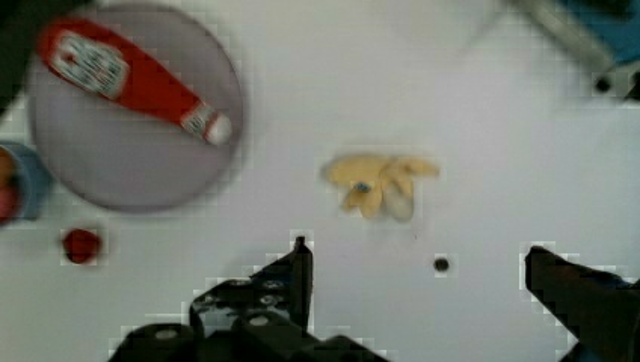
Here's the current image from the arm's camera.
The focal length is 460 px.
point 542,80 z distance from camera (cm): 56.4
distance from camera to point 538,112 (cm): 56.1
point 516,151 to point 465,144 straight line (cm): 6.1
camera-to-point 346,64 distance (cm): 56.6
depth reading for point 465,144 (cm): 55.9
